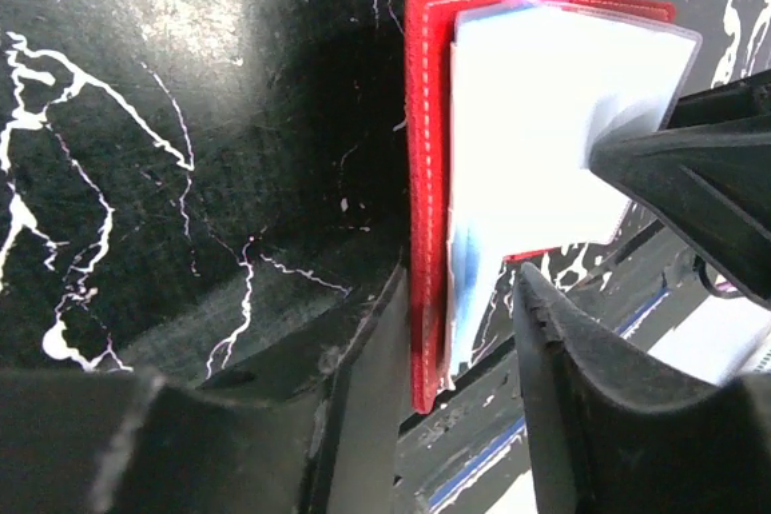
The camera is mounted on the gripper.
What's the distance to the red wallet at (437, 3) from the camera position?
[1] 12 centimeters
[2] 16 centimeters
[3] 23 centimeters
1
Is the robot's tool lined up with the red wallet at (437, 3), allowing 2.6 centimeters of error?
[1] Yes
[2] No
2
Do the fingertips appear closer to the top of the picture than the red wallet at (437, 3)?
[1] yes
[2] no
2
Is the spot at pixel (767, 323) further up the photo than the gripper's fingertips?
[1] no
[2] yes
1
